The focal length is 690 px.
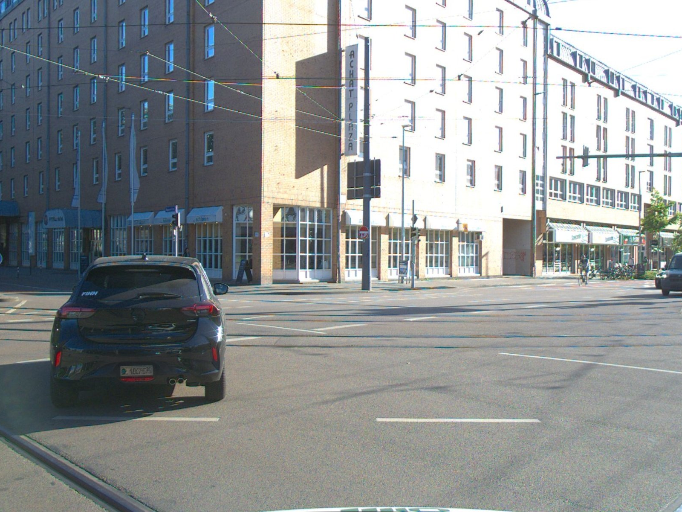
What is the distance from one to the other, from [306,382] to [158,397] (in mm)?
1745

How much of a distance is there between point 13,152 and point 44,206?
10653mm

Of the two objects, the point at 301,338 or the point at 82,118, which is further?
the point at 82,118

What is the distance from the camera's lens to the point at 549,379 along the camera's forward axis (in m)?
8.40

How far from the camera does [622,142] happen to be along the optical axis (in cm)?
6978

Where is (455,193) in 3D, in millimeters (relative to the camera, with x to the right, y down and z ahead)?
(7747, -3999, 46439)

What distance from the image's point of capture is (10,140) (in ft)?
214

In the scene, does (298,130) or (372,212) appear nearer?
(298,130)

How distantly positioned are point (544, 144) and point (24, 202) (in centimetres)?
4592

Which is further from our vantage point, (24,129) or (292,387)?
(24,129)

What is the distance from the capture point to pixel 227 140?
3615 centimetres

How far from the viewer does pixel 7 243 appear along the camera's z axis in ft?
214

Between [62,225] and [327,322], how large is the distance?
35892 mm

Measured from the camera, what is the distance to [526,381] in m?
8.22

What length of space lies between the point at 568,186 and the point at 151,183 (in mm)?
36151

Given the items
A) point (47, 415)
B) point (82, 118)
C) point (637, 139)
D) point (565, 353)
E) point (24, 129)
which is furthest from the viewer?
point (637, 139)

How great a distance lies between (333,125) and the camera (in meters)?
37.6

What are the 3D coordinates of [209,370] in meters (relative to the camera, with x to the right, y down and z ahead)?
(-1.21, 1.01, 6.39)

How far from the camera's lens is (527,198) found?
54.2 metres

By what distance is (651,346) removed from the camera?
1132cm

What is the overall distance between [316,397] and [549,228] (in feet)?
180

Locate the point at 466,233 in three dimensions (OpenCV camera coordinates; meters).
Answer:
(8.74, -1.53, 47.88)

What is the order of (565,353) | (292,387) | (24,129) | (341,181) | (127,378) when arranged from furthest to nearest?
(24,129), (341,181), (565,353), (292,387), (127,378)
